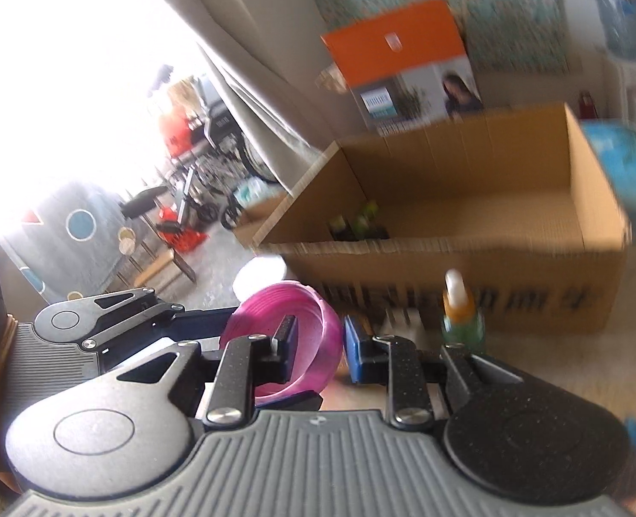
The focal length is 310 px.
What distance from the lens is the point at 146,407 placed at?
2.19 inches

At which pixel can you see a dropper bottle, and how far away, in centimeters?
[459,311], 20.2 centimeters

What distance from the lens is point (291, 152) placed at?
1.55 meters

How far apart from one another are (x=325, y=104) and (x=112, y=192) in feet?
5.41

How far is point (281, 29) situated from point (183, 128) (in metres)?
1.01

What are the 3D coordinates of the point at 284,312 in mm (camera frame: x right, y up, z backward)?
(-19, -31, -179)

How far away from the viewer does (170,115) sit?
192.2 cm

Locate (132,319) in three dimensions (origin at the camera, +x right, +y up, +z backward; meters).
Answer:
(-0.107, -0.036, -0.161)

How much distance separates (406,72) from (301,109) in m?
0.59

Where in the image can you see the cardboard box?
(591, 166)

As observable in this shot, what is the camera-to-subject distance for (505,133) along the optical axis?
0.31m

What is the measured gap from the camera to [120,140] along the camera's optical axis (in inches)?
76.44

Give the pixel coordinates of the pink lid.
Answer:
(314,311)

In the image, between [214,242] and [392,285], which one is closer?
[392,285]

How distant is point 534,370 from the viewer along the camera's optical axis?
0.21 metres

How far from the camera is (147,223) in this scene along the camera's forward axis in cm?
218.9

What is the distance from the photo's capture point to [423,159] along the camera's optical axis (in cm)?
39.6

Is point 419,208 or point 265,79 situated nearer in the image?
point 419,208

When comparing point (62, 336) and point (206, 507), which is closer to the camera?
point (206, 507)

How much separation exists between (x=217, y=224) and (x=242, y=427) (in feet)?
7.16
